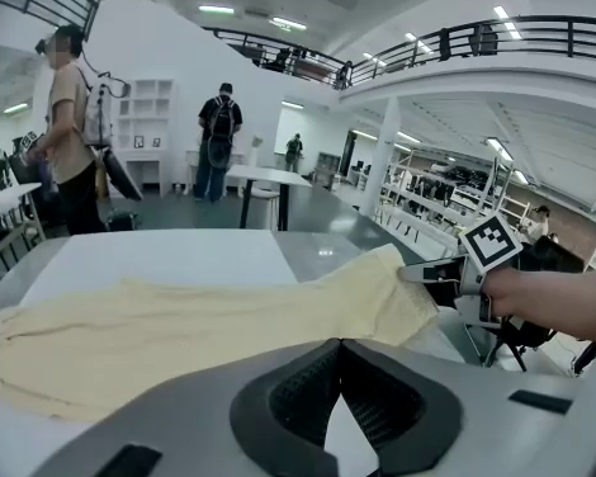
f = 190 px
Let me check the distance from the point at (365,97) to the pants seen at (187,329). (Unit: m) roughly 4.93 m
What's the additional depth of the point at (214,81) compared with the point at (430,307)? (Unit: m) roughly 2.52 m
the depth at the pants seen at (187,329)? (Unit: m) roughly 0.31 m
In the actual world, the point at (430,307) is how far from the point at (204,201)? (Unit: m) roughly 3.42 m
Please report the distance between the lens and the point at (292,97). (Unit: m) roughly 4.80 m
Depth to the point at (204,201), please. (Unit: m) roughly 3.10 m
